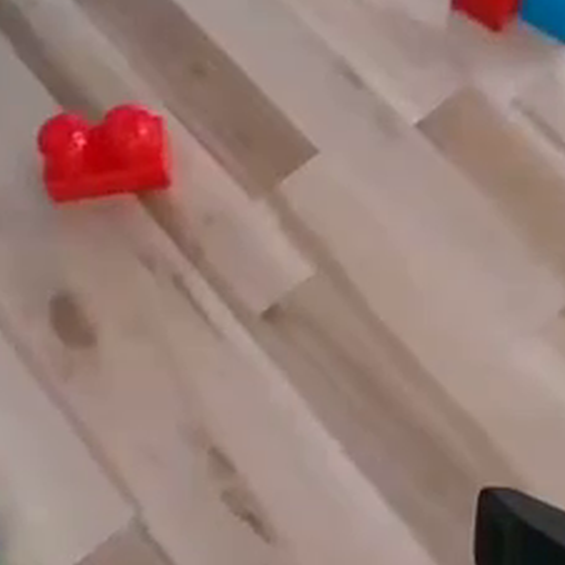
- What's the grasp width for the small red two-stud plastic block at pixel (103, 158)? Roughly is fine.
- The small red two-stud plastic block at pixel (103, 158): about 3 cm.
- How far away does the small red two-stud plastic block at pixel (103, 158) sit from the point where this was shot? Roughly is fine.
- Estimated at 40 cm.
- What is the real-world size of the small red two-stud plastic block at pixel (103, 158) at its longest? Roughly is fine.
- About 6 cm, I think.
